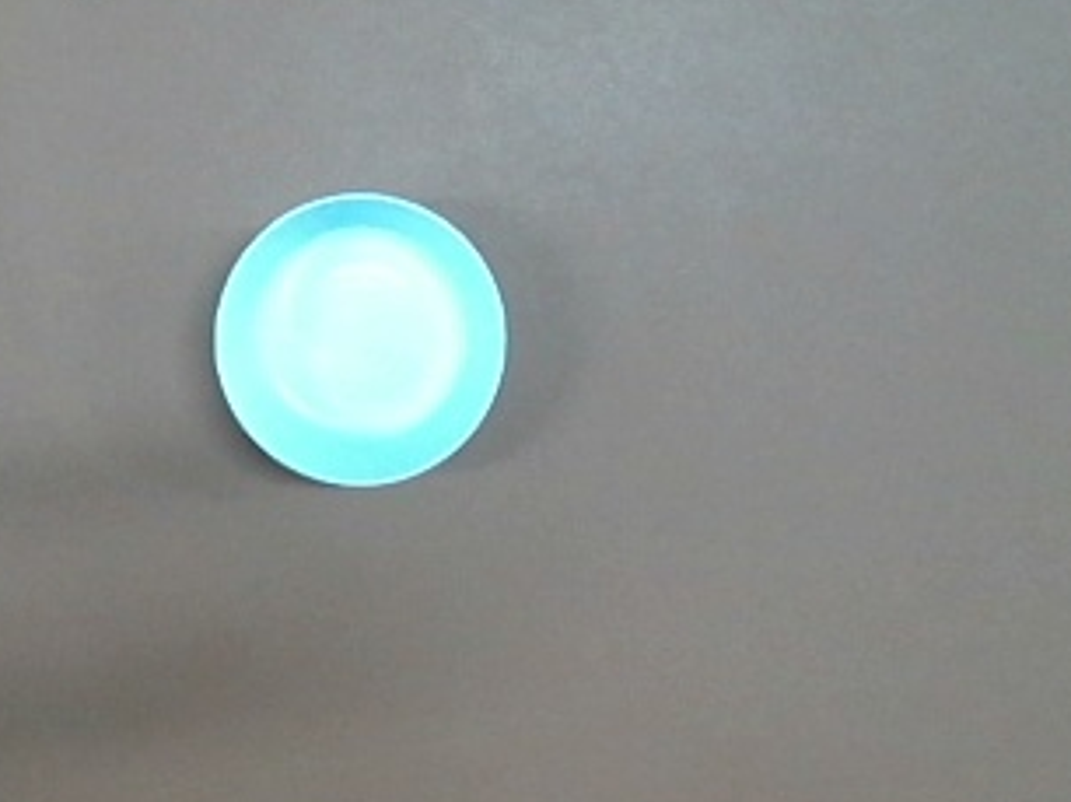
Question: For my lab report, what is the width of the blue bowl in cm?
Answer: about 12cm

